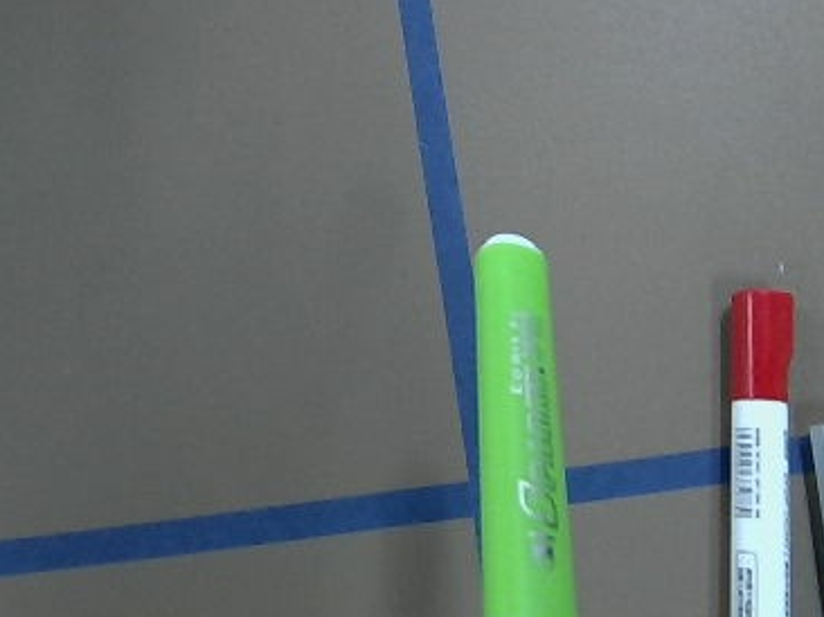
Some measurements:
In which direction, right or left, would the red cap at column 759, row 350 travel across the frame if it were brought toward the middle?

Left

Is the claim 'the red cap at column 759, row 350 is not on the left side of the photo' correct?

Yes

